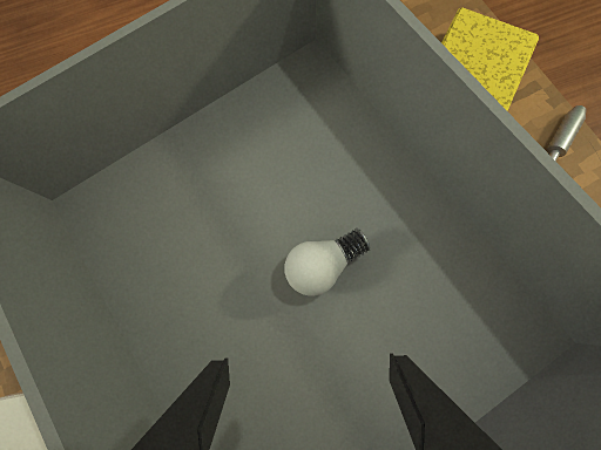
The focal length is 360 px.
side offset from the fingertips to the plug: Right 0.177 meters.
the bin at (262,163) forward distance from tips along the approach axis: 0.173 meters.
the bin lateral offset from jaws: Left 0.031 meters.
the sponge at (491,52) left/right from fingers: Right 0.127 meters.
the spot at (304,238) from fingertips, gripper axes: Left 0.000 meters, up 0.002 meters, forward 0.148 meters.
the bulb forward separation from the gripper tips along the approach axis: 0.110 meters.
